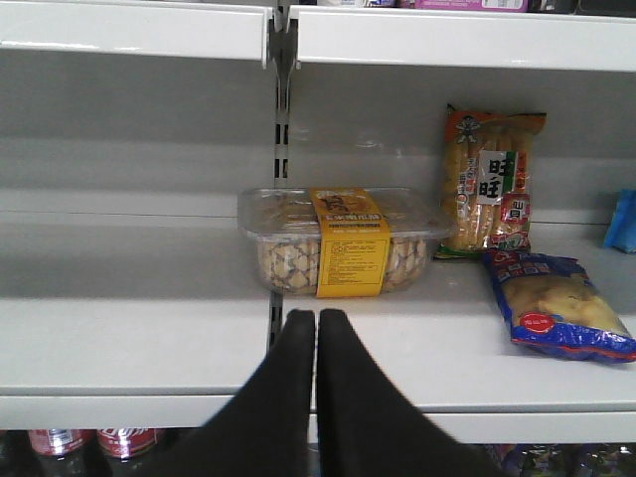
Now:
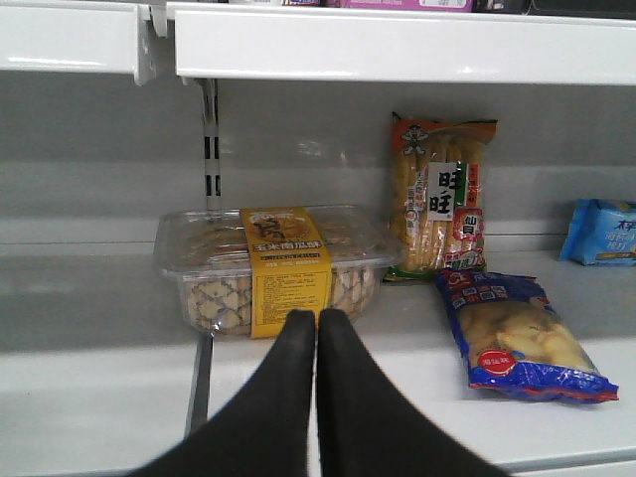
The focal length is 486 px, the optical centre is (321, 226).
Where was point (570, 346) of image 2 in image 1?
[606, 313]
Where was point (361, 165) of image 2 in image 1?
[415, 153]
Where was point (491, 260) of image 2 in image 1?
[535, 245]
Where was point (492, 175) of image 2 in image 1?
[539, 165]
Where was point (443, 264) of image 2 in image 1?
[490, 245]
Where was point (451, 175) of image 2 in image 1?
[501, 162]
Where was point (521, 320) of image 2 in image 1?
[561, 291]
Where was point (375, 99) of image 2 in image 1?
[431, 92]
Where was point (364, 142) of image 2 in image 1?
[419, 131]
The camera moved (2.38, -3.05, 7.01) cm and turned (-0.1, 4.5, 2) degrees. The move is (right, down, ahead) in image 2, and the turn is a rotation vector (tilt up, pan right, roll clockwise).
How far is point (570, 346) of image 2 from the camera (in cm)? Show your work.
Match in image 1: (606, 313)
Lens distortion: small
Without the rotation = (606, 313) rotated by (0.1, -4.5, -2) degrees = (559, 300)
Parallax in y = 300 - 346 = -46 px
Pixels from centre = 300 - 226 = 74 px
Depth = (focal length * move down - pixels from centre * move ahead) / parallax = (486 * (-3.05) - 74 * 7.01) / (-46) = (-1482.3 - 518.74) / (-46) = -2001.04 / (-46) = 43.5 cm
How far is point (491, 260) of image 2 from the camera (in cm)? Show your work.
Match in image 1: (535, 245)
Lens distortion: small
Without the rotation = (535, 245) rotated by (0.1, -4.5, -2) degrees = (491, 237)
Parallax in y = 237 - 260 = -23 px
Pixels from centre = 237 - 226 = 11 px
Depth = (focal length * move down - pixels from centre * move ahead) / parallax = (486 * (-3.05) - 11 * 7.01) / (-23) = (-1482.3 - 77.11) / (-23) = -1559.41 / (-23) = 67.8 cm
